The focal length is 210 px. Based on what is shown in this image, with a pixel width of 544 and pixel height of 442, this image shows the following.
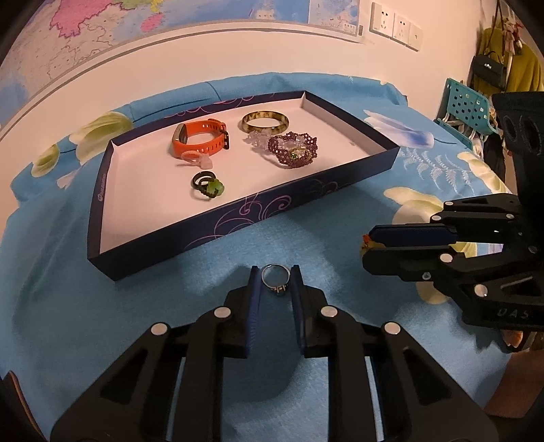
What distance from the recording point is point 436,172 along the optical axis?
0.733 feet

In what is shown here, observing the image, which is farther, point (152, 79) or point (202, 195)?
point (152, 79)

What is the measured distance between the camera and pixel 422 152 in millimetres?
255

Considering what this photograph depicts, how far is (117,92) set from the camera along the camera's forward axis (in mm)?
218

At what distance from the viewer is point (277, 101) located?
0.281 m

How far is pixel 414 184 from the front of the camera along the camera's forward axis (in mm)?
200

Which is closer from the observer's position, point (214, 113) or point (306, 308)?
point (306, 308)

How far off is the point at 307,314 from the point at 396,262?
5.9 centimetres

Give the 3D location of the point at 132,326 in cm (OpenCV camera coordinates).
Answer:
(-9.1, 6.9, 9.8)

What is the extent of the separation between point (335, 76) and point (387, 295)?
1.457ft

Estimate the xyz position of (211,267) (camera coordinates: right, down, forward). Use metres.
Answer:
(-0.041, 0.032, 0.132)

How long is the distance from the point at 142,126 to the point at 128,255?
18.7 centimetres

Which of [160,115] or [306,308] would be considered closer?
[306,308]

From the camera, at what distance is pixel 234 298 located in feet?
0.305

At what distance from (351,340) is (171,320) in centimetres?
10.3

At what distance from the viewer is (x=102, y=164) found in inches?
6.35

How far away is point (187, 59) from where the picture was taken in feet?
0.796

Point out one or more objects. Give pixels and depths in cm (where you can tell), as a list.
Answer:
- orange watch band (199, 141)
- clear bead bracelet (257, 139)
- purple beaded bracelet (294, 155)
- green stone (210, 186): 16.8 cm
- navy tray (238, 221): 14.4 cm
- teal chair (466, 105)
